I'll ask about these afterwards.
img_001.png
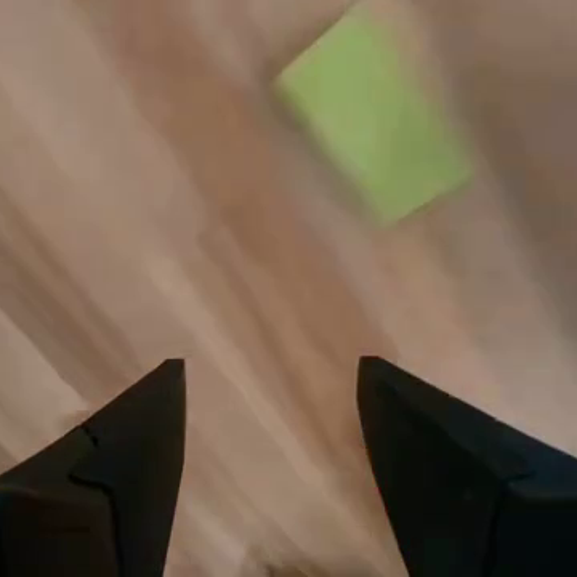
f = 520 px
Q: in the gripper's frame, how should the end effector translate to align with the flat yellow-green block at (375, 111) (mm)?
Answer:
Right: 35 mm and up: 51 mm
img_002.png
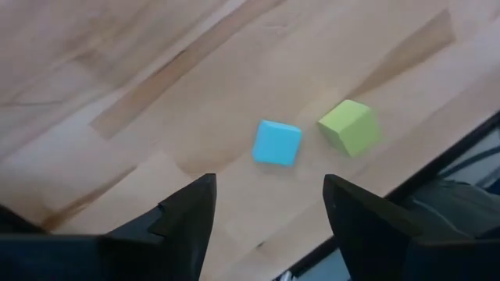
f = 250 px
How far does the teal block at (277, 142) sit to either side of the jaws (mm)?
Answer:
Right: 10 mm
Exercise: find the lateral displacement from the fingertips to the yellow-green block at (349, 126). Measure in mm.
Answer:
Right: 60 mm
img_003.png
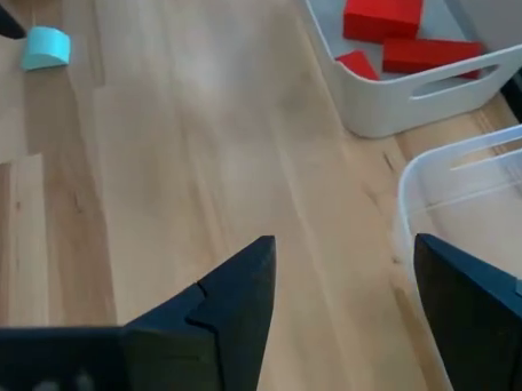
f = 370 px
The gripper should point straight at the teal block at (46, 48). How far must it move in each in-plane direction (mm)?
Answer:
Left: 237 mm and up: 55 mm
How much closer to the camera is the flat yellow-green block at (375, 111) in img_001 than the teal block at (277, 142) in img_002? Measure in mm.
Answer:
40 mm
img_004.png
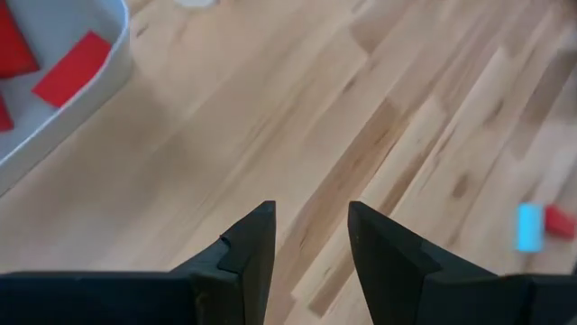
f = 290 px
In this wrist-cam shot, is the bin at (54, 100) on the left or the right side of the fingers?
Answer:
Left
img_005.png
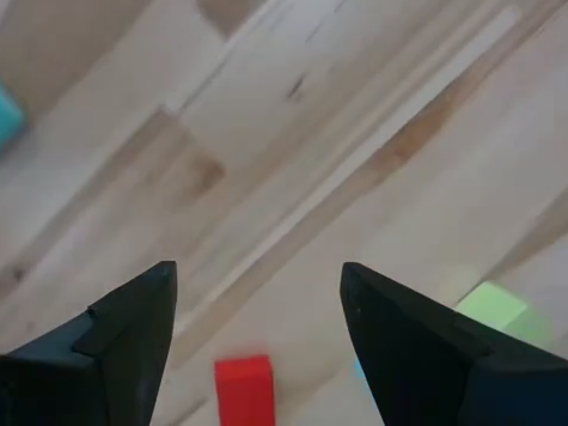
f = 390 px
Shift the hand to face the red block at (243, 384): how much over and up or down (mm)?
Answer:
Left: 4 mm and down: 104 mm
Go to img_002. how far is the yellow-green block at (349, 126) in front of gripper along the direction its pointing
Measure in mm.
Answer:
79 mm
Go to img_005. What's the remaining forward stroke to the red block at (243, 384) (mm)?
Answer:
70 mm
